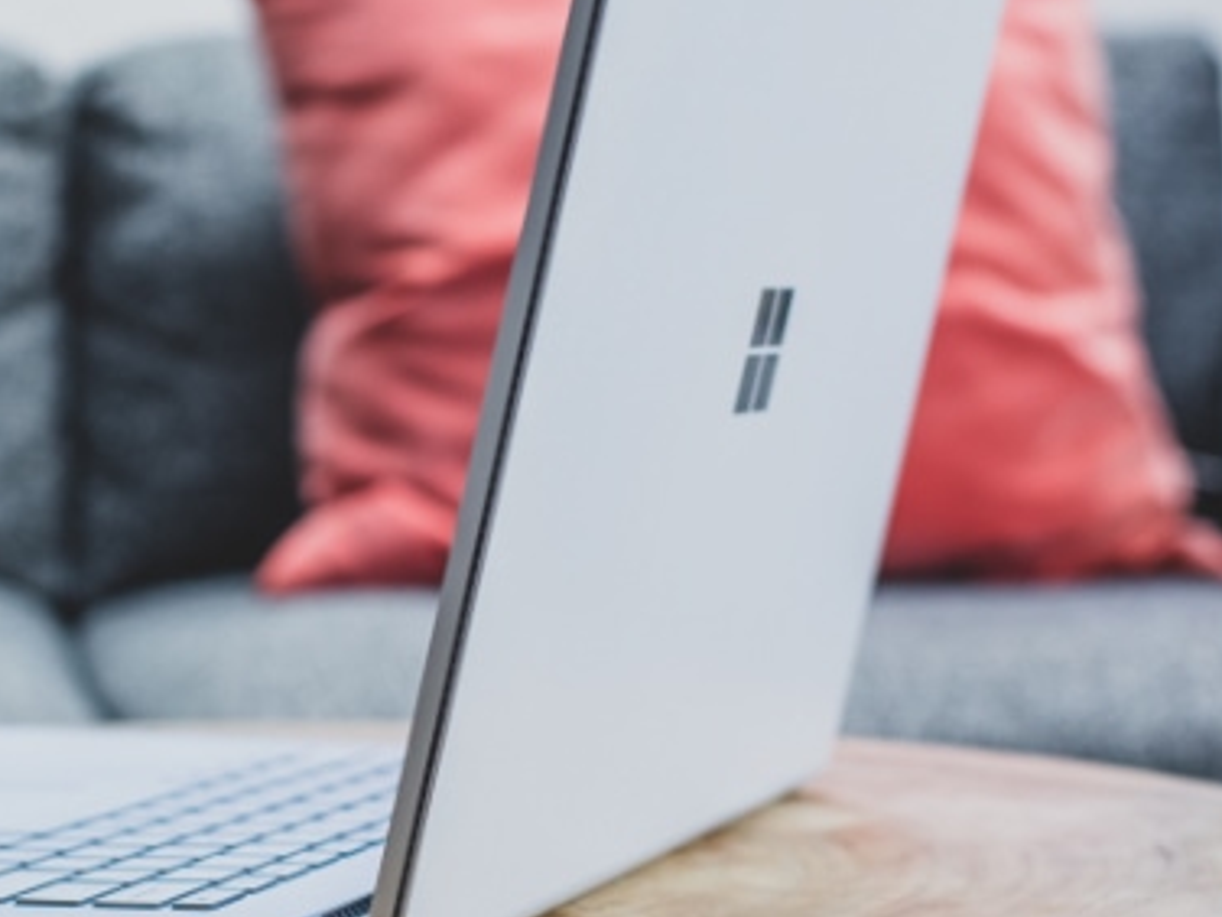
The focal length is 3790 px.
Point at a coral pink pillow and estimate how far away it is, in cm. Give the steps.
Location: (463, 138)
Opposite edges: (287, 99), (1145, 352)
Size in the image = √((1145 - 287)² + (352 - 99)²) = 895 px
Real size ≈ 38.8 cm
Depth = focal length · real size / size in the image = 3790 · 38.8 / 895 = 164.3 cm
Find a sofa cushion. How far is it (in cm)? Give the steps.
Location: (245, 297)
Opposite edges: (79, 326), (1220, 199)
Size in the image = √((1220 - 79)² + (326 - 199)²) = 1148 px
Real size ≈ 54.8 cm
Depth = focal length · real size / size in the image = 3790 · 54.8 / 1148 = 180.9 cm
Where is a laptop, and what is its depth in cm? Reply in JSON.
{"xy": [560, 557], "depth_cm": 82.1}
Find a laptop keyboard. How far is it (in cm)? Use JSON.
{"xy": [160, 843], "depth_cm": 90.4}
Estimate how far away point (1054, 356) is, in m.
1.615
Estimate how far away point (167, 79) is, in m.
1.833
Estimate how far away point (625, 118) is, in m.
0.802
